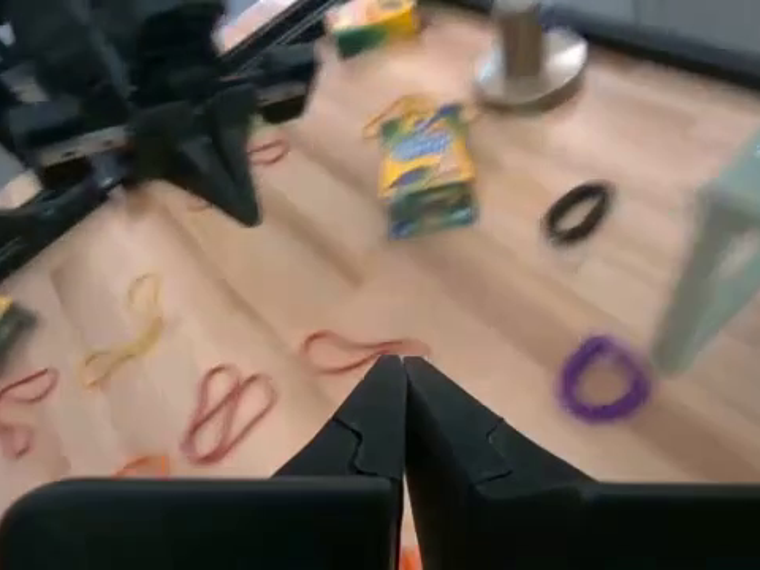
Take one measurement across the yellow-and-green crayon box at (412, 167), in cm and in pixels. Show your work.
Physical span: about 7.4 cm
Opposite edges: (381, 172), (470, 160)
Span in the image = sqrt((470 - 381)^2 + (172 - 160)^2) = 90 px
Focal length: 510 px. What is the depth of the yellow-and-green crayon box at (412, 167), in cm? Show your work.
Depth = focal length * physical span / span in the image = 510 * 7.4 / 90 = 41.9 cm
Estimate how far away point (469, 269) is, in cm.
37.9
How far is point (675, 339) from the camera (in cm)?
26.5
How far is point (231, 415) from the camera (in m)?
0.37
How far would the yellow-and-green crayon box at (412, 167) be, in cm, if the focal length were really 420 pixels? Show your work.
Depth = focal length * physical span / span in the image = 420 * 7.4 / 90 = 34.5 cm
